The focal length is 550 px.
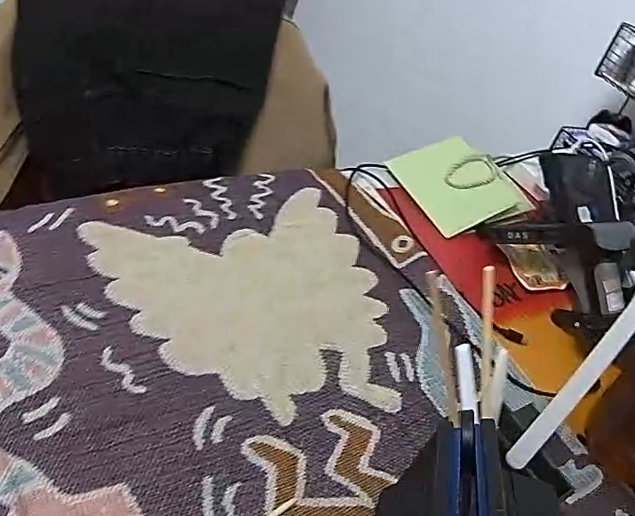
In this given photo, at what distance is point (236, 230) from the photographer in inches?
20.42

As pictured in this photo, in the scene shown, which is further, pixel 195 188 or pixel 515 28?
pixel 515 28

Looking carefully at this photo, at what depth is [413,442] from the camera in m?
0.39

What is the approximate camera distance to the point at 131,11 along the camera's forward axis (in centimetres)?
53.2

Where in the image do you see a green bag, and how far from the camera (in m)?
(462, 183), 0.652 m

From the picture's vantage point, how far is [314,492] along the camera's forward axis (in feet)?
1.14

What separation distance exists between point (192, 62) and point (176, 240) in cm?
20.0

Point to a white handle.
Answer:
(464, 369)

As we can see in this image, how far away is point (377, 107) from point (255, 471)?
121.3cm

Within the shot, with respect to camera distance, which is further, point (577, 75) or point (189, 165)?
point (577, 75)

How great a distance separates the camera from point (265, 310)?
459 millimetres

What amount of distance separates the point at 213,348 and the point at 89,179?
256mm

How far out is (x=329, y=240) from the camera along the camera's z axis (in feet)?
1.79

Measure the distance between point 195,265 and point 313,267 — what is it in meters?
0.11

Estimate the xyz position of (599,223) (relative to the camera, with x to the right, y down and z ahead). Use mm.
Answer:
(286, -39, 507)

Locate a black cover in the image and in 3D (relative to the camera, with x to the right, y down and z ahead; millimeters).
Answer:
(133,76), at (-201, -187, 531)

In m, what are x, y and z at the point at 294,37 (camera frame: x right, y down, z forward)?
(-0.039, -0.264, 0.627)

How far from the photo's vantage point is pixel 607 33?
80.7 centimetres

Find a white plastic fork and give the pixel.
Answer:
(617,334)

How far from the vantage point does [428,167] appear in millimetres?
668

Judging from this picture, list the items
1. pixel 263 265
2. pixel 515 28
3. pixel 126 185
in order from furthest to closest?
1. pixel 515 28
2. pixel 126 185
3. pixel 263 265

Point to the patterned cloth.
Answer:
(44, 352)
